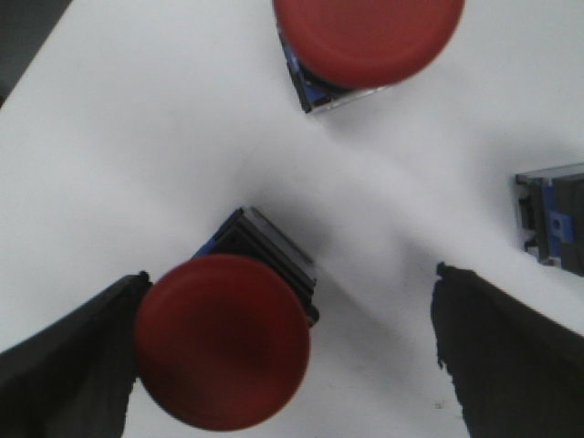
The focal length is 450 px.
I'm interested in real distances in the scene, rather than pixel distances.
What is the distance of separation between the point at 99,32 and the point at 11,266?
9.4cm

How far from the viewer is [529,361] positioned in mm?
75

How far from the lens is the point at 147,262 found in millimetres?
171

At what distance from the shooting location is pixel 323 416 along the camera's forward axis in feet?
0.572

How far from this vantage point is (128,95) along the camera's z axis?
0.164 metres

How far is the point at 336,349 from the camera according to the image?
17.2 cm

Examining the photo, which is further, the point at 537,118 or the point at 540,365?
the point at 537,118

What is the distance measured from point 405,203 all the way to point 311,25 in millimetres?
94

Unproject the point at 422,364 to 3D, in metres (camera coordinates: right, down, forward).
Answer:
(0.049, 0.063, 0.171)

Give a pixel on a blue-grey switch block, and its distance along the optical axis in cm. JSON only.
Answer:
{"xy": [555, 219], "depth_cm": 13.9}

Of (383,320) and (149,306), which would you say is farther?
(383,320)

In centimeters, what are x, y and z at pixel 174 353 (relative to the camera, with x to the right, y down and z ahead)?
(-2.5, 3.3, 9.6)

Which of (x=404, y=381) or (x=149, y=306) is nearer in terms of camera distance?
(x=149, y=306)

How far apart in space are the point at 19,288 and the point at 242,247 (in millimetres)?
99

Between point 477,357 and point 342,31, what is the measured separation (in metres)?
0.071

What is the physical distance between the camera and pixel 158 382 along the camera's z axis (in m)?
0.097

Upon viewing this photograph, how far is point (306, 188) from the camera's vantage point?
0.167 metres

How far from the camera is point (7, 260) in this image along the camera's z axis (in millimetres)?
172
